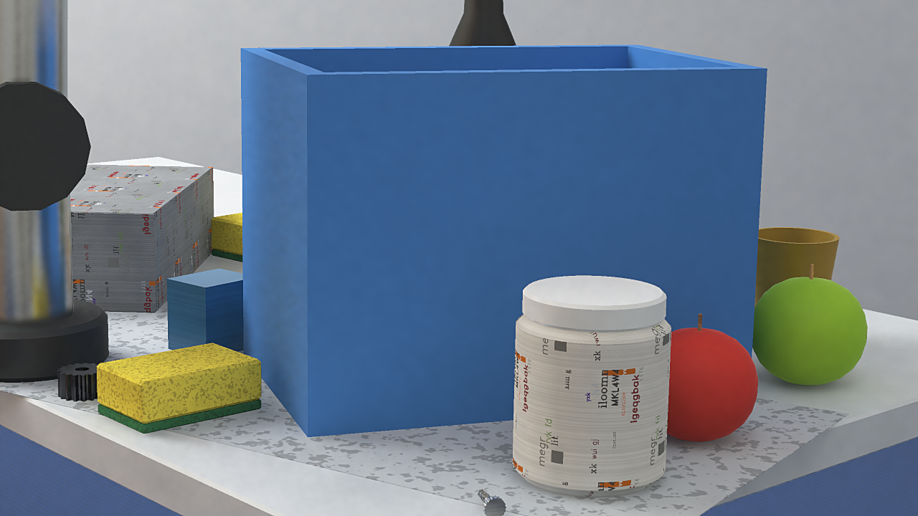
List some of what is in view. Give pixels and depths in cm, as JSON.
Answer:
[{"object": "jar", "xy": [592, 385], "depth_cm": 89.3}, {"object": "sponge", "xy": [178, 387], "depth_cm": 102.0}]

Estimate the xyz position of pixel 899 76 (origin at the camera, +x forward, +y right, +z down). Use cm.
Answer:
(367.9, 97.7, -40.3)

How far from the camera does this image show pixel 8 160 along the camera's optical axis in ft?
3.574

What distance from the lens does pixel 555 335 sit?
2.942 ft

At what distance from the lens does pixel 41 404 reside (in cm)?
107.0

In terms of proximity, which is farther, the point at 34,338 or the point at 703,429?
the point at 34,338

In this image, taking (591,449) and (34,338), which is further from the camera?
(34,338)

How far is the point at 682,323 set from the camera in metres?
1.075

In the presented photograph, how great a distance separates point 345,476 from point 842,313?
37.3 centimetres

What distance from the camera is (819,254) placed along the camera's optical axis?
1.220 m

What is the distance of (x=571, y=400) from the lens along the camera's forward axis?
2.942ft

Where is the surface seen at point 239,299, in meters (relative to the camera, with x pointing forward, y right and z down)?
(1.197, -0.158, 0.030)

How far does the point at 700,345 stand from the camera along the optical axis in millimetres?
989

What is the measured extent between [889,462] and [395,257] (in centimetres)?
228.1

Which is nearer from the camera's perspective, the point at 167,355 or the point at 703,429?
the point at 703,429

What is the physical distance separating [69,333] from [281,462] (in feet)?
0.771

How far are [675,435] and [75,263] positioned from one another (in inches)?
21.35

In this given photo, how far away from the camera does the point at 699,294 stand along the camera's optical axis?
1.074 m
